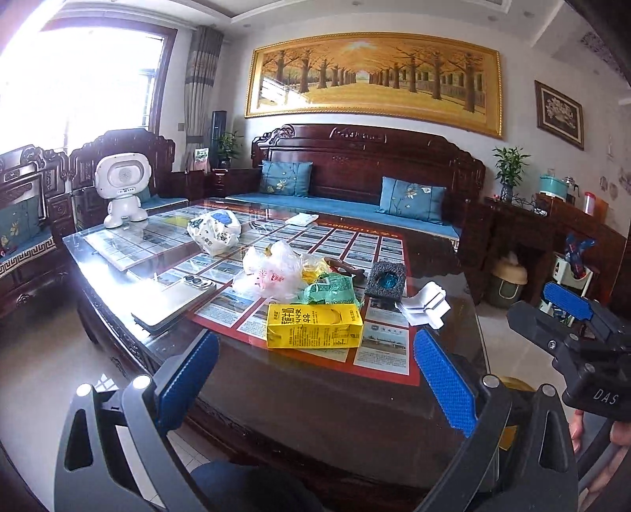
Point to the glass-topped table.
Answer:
(276, 394)

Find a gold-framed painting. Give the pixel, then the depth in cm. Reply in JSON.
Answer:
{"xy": [374, 79], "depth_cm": 161.9}

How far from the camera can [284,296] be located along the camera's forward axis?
0.37m

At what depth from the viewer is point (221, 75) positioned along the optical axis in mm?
2107

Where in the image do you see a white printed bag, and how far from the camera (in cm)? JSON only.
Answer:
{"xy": [215, 232], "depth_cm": 56.8}

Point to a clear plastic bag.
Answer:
(268, 270)

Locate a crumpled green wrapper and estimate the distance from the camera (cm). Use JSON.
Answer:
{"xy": [329, 290], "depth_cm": 35.5}

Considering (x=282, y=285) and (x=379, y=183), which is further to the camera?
(x=379, y=183)

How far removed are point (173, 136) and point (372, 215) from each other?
2139 mm

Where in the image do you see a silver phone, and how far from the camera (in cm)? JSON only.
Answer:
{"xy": [173, 301], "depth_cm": 33.9}

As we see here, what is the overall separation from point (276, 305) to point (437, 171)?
1.84 m

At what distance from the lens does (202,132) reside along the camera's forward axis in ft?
7.14

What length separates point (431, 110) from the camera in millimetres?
1534

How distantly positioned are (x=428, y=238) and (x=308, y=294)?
0.74 metres

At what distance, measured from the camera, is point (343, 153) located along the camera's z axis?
6.290 feet

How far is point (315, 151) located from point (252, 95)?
106.4 cm

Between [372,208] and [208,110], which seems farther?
[208,110]

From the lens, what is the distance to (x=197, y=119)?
2048 millimetres

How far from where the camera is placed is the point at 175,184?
1735 mm

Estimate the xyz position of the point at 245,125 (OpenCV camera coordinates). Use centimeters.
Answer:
(-77.7, -149.1, 225.5)

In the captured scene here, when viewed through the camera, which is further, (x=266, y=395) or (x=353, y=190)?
(x=353, y=190)

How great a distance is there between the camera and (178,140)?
6.632ft

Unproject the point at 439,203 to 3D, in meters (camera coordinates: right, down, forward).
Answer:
(0.906, -0.439, 1.592)
